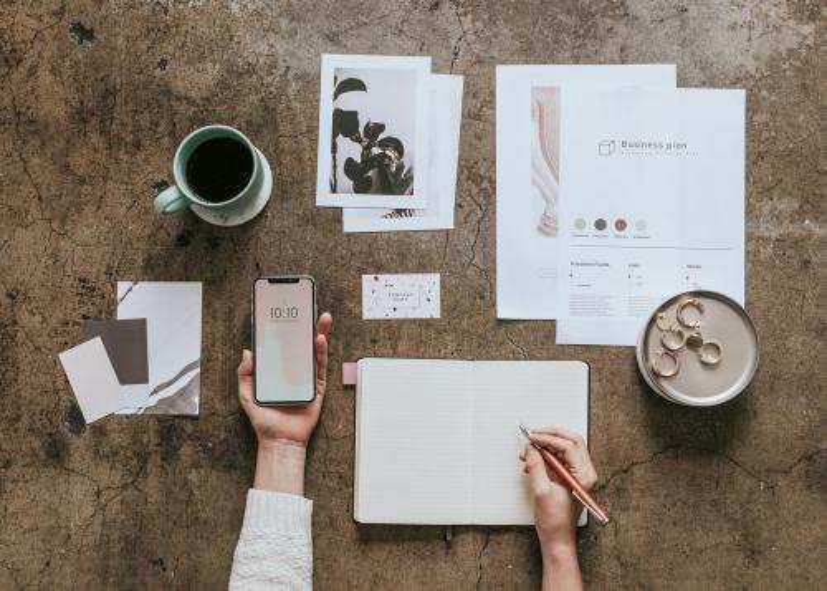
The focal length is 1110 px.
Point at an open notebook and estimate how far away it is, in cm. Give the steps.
Pixel: (455, 436)
Edge pixels: (356, 472), (587, 388)
Size in pixels = sqrt((587 - 356)^2 + (472 - 388)^2) = 246 px
Physical size ≈ 28.3 cm
Depth = focal length * physical size / size in pixels = 1110 * 28.3 / 246 = 127.7 cm
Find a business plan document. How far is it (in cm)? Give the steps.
Pixel: (647, 206)
Edge pixels: (607, 341), (680, 90)
Size in pixels = sqrt((680 - 607)^2 + (341 - 90)^2) = 261 px
Physical size ≈ 30.4 cm
Depth = focal length * physical size / size in pixels = 1110 * 30.4 / 261 = 129.3 cm
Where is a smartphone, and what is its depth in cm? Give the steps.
Pixel: (285, 340)
Edge pixels: (283, 403), (285, 275)
Size in pixels = sqrt((285 - 283)^2 + (403 - 275)^2) = 128 px
Physical size ≈ 14.4 cm
Depth = focal length * physical size / size in pixels = 1110 * 14.4 / 128 = 124.9 cm
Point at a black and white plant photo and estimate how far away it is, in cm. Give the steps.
Pixel: (372, 131)
Edge pixels: (369, 206), (377, 57)
Size in pixels = sqrt((377 - 369)^2 + (206 - 57)^2) = 149 px
Physical size ≈ 17.4 cm
Depth = focal length * physical size / size in pixels = 1110 * 17.4 / 149 = 129.6 cm
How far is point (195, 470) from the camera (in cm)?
127.6
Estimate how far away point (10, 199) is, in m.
1.292
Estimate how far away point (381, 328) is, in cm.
128.6
